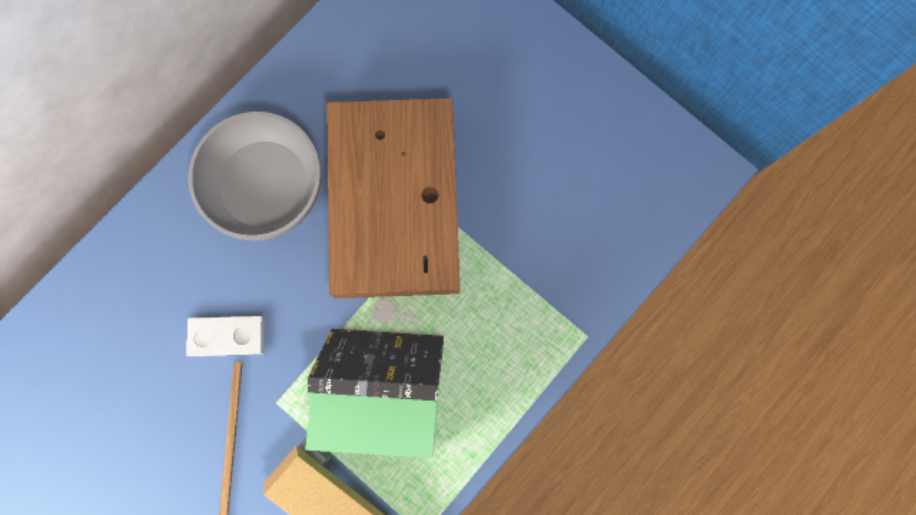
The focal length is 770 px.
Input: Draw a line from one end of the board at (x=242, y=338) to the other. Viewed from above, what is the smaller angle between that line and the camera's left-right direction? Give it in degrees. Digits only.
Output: 2
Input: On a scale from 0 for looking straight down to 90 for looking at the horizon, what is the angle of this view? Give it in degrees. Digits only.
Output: 9
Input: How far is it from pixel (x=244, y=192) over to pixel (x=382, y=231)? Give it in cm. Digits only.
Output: 17.9
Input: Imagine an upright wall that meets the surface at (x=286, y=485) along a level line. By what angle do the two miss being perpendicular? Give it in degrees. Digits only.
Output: 19
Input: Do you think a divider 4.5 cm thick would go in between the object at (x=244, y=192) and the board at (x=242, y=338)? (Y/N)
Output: Y
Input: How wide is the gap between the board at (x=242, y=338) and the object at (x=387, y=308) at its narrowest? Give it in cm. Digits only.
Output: 12.2
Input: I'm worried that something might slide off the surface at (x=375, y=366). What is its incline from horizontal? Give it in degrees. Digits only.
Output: 64
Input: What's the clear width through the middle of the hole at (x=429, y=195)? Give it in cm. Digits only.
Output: 1.9
